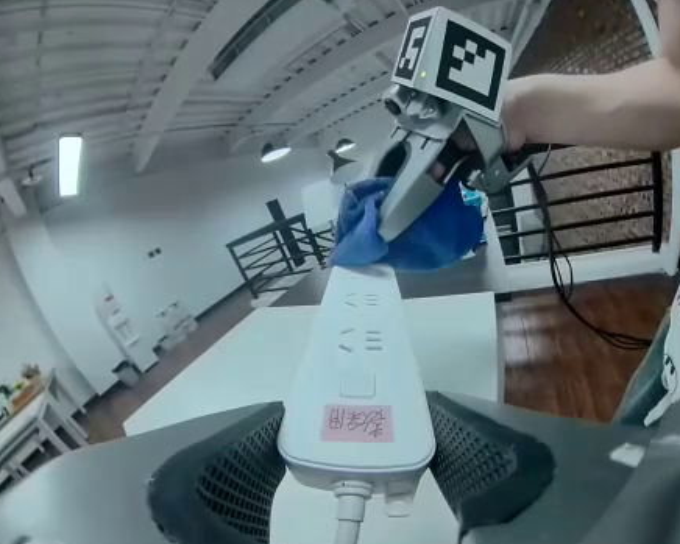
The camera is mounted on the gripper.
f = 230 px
(1) How far does point (560, 323) lie from the point of view of this shot? Use a full sentence.
Solution: Point (560, 323) is at a depth of 102.7 cm.
(2) Find the distance between point (159, 147) and the camera. Use a full sentence.
Solution: The distance from the camera to point (159, 147) is 306.3 cm.
(3) Which is the far one, point (284, 357) or point (311, 454)? Use a full sentence.
Solution: Depth comparison of point (284, 357) and point (311, 454): the farther is point (284, 357).
